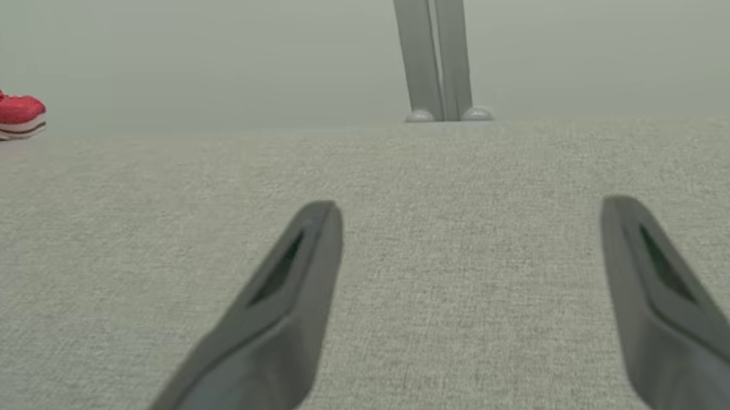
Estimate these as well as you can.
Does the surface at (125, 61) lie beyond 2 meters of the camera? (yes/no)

no

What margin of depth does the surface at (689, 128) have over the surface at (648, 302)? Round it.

0.30 meters

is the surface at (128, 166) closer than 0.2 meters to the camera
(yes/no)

no

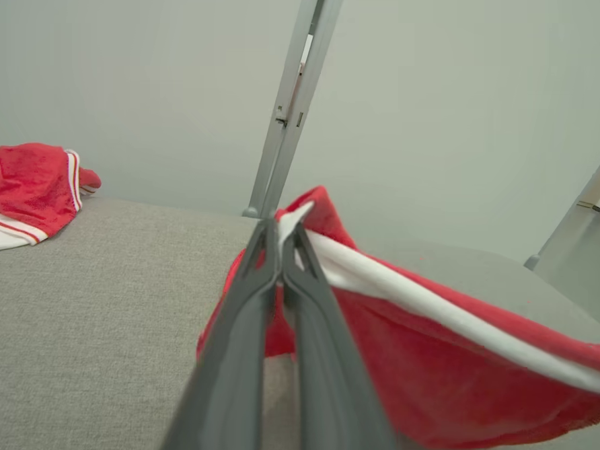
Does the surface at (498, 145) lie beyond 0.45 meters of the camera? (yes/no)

yes

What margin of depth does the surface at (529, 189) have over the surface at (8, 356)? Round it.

0.81 meters

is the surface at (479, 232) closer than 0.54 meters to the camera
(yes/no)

no

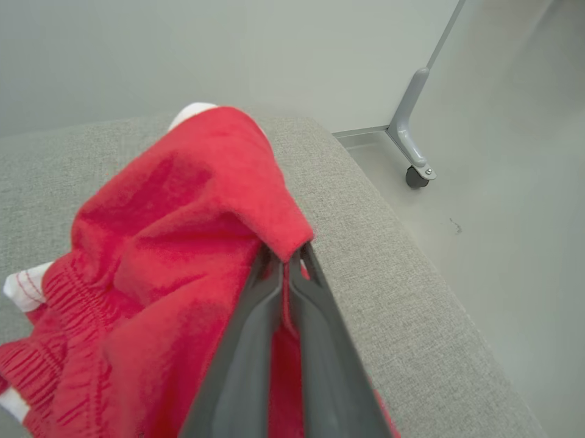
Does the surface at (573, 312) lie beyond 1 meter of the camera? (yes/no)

no

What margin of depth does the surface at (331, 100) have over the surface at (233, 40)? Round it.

0.20 meters

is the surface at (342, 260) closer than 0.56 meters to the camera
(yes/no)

yes

